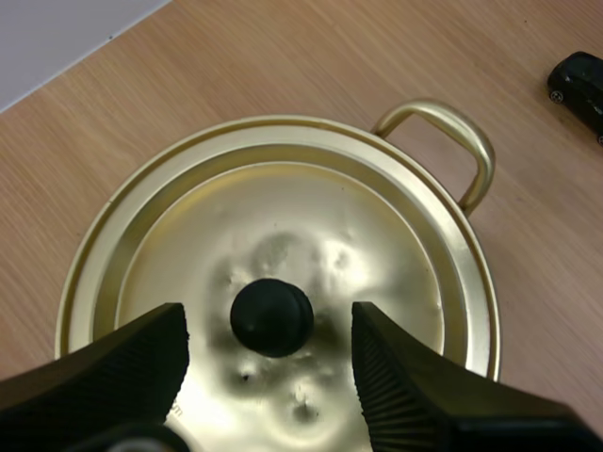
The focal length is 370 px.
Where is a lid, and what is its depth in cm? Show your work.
Location: (311, 204)
Endpoints: (65, 286), (488, 273)
Apparent size = √((488 - 65)² + (286 - 273)²) = 423 px
Physical size ≈ 17.0 cm
Depth = focal length × physical size / apparent size = 370 × 17.0 / 423 = 14.9 cm
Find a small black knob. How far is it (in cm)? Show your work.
Location: (270, 313)
Endpoints: (258, 352), (286, 283)
Apparent size = √((286 - 258)² + (352 - 283)²) = 74 px
Physical size ≈ 2.5 cm
Depth = focal length × physical size / apparent size = 370 × 2.5 / 74 = 12.5 cm
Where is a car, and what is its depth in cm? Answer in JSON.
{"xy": [575, 82], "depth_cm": 22.9}
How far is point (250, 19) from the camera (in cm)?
26.3
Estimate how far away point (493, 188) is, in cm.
23.2
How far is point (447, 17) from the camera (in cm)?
26.2
